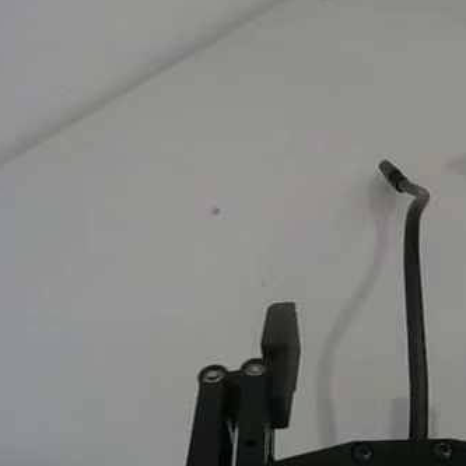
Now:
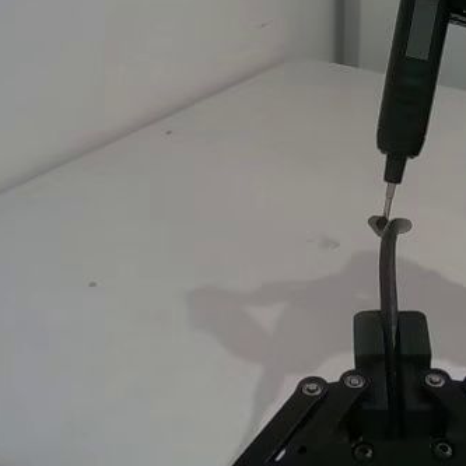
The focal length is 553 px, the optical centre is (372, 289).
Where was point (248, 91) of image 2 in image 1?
out of view
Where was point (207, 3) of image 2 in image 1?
out of view
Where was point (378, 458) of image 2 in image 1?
on the gripper
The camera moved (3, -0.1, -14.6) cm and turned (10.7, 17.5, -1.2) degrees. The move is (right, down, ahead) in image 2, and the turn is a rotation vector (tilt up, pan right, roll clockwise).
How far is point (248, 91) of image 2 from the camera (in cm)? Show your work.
Match in image 1: out of view, so can't triangulate
Depth by eye: about 79.1 cm
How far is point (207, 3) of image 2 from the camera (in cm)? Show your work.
Match in image 1: out of view, so can't triangulate
Depth by eye: about 70.8 cm
